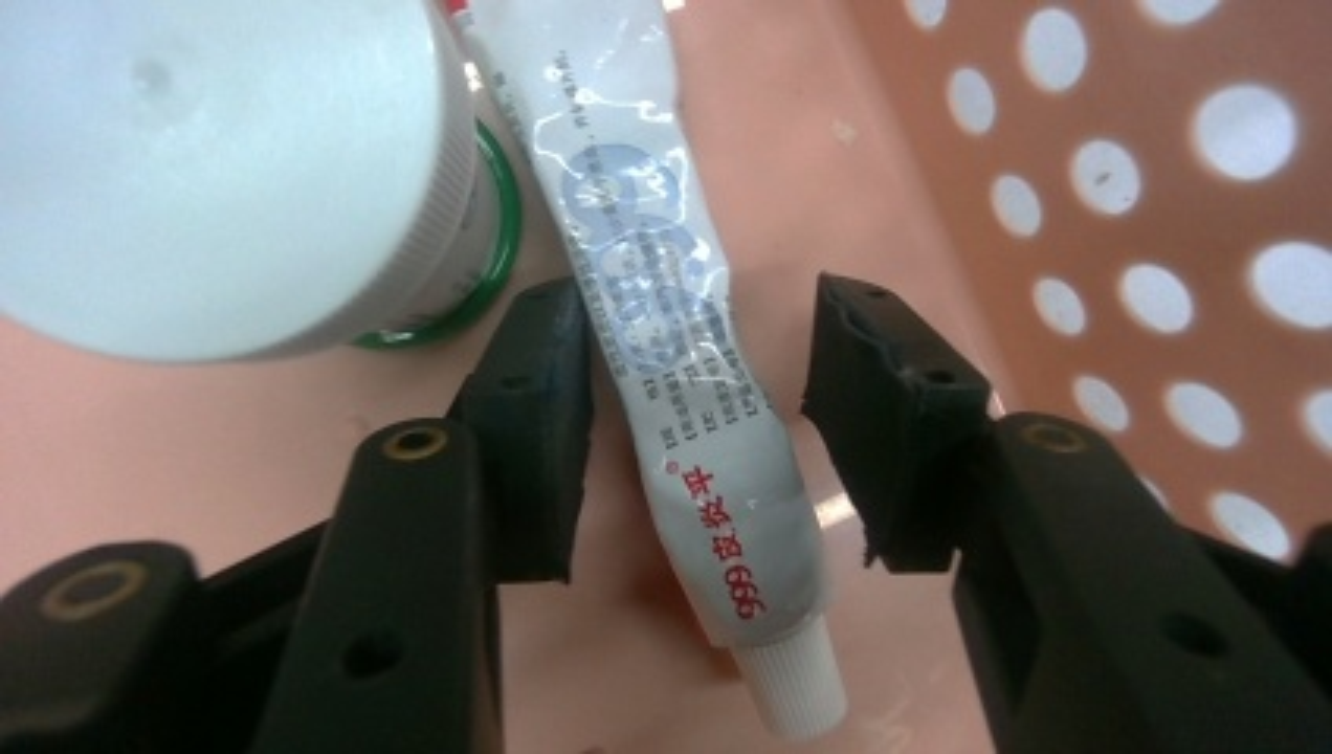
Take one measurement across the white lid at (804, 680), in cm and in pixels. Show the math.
Actual span ≈ 1.3 cm
Opposite edges: (755, 700), (837, 668)
Span in pixels = √((837 - 755)² + (700 - 668)²) = 88 px
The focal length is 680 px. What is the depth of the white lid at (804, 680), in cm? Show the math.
Depth = focal length · actual span / span in pixels = 680 · 1.3 / 88 = 10.0 cm
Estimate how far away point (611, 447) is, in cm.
10.9
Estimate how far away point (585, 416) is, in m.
0.09
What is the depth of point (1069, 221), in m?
0.08
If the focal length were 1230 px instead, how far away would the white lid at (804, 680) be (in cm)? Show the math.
Depth = focal length · actual span / span in pixels = 1230 · 1.3 / 88 = 18.2 cm
